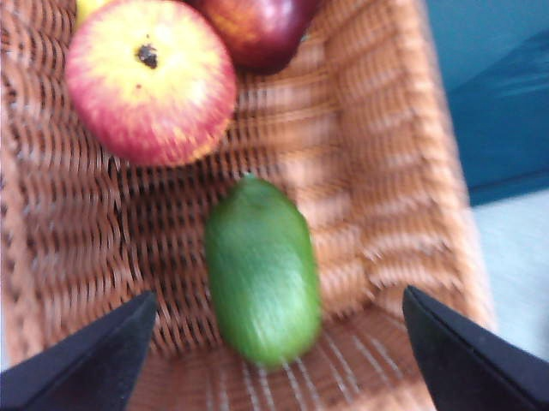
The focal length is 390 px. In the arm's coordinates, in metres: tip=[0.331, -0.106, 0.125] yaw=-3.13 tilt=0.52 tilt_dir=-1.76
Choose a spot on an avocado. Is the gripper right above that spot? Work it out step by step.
Avocado: at (262, 272)
Spot straight below the gripper: (273, 290)
Offset right in the image ~ -0.005 m
Offset up in the image ~ 0.008 m
Image right, in the arm's axes = (cos(yaw), sin(yaw)) = (cos(-3.13), sin(-3.13)) = (-1.000, -0.012)
Image up, in the arm's axes = (-sin(yaw), cos(yaw)) = (0.012, -1.000)
Move = offset right * image right + offset up * image up = -0.005 * (-1.000, -0.012) + 0.008 * (0.012, -1.000) = (0.005, -0.008) m
Target = tip + move = (0.331, -0.106) + (0.005, -0.008) = (0.336, -0.114) m
Distance to move = sqrt(0.005**2 + (-0.008)**2) = 0.009 m
Lined up (within 0.02 m)? 0.009 < 0.02, so yes
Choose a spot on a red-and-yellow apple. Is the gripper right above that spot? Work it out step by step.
Red-and-yellow apple: at (150, 81)
Spot straight below the gripper: (273, 290)
Offset right in the image ~ -0.049 m
Offset up in the image ~ 0.082 m
Image right, in the arm's axes = (cos(yaw), sin(yaw)) = (cos(-3.13), sin(-3.13)) = (-1.000, -0.012)
Image up, in the arm's axes = (-sin(yaw), cos(yaw)) = (0.012, -1.000)
Move = offset right * image right + offset up * image up = -0.049 * (-1.000, -0.012) + 0.082 * (0.012, -1.000) = (0.050, -0.081) m
Target = tip + move = (0.331, -0.106) + (0.050, -0.081) = (0.381, -0.187) m
Distance to move = sqrt(0.050**2 + (-0.081)**2) = 0.095 m
Lined up (within 0.02 m)? 0.095 >= 0.02, so no
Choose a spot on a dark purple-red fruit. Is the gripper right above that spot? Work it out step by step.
Dark purple-red fruit: at (258, 29)
Spot straight below the gripper: (273, 290)
Offset right in the image ~ -0.007 m
Offset up in the image ~ 0.118 m
Image right, in the arm's axes = (cos(yaw), sin(yaw)) = (cos(-3.13), sin(-3.13)) = (-1.000, -0.012)
Image up, in the arm's axes = (-sin(yaw), cos(yaw)) = (0.012, -1.000)
Move = offset right * image right + offset up * image up = -0.007 * (-1.000, -0.012) + 0.118 * (0.012, -1.000) = (0.008, -0.118) m
Target = tip + move = (0.331, -0.106) + (0.008, -0.118) = (0.339, -0.224) m
Distance to move = sqrt(0.008**2 + (-0.118)**2) = 0.118 m
Lined up (within 0.02 m)? 0.118 >= 0.02, so no
